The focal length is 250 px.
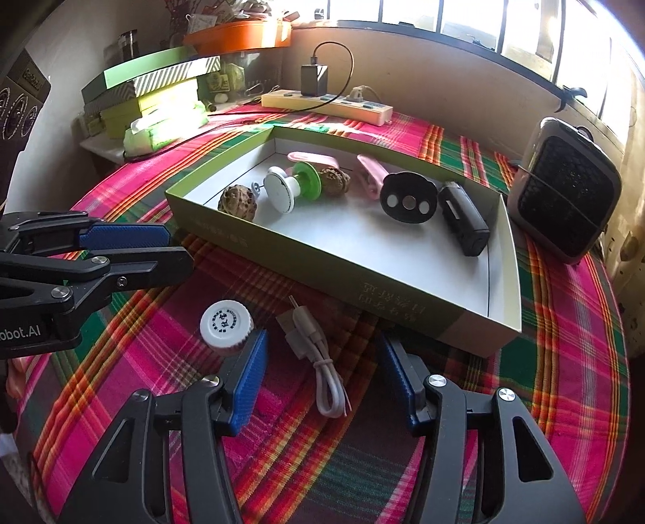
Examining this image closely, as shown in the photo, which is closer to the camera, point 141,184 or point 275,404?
point 275,404

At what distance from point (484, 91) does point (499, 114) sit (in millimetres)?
60

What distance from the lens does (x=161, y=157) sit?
274 mm

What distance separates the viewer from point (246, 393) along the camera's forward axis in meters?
0.078

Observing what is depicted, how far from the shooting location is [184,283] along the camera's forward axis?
0.480ft

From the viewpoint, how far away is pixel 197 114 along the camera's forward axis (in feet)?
1.043

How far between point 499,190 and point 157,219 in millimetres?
383

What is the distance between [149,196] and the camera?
0.213m

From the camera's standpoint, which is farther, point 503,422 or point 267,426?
point 267,426

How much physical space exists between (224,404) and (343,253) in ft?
0.399

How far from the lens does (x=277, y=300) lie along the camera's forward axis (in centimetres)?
14.2

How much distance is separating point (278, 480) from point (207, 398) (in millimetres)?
59

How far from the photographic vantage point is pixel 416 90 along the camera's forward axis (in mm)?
420

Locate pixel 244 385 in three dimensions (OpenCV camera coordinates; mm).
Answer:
(-27, 40, 78)

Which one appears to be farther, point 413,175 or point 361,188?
point 361,188

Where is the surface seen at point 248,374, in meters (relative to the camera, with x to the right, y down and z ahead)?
(-0.027, 0.038, 0.083)

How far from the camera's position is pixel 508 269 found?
12.8cm
